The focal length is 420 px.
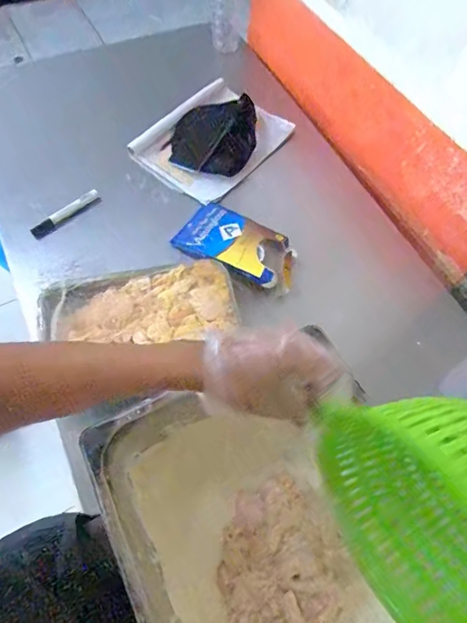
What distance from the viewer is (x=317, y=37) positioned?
2.729ft

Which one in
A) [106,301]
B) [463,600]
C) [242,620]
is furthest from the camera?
[106,301]

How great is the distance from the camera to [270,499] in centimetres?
54.8

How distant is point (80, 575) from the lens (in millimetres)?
377

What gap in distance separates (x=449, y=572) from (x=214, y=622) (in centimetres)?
31.3

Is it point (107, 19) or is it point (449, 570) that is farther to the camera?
point (107, 19)

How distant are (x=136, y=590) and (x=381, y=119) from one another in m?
0.90

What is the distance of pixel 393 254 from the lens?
0.95m

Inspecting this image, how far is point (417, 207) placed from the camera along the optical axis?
2.961 feet

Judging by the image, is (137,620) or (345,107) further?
(345,107)

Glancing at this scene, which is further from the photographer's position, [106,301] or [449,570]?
[106,301]

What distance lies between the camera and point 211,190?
37.50 inches

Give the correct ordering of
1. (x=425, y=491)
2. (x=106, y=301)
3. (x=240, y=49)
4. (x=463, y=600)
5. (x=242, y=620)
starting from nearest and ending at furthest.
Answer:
(x=463, y=600)
(x=425, y=491)
(x=242, y=620)
(x=106, y=301)
(x=240, y=49)

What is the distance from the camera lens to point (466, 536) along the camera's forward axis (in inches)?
15.53

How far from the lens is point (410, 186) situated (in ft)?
2.96

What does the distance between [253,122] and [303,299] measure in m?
0.41

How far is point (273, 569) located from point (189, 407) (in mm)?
223

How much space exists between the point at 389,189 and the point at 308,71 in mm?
307

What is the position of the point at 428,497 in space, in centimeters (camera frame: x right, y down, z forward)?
(19.4, 18.5, 41.7)

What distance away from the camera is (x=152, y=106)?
1.07 metres

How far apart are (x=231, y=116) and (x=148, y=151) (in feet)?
0.62

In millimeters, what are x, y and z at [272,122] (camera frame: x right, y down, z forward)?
(84, -404, 896)

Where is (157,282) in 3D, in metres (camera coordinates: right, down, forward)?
(-0.125, -0.047, 0.686)
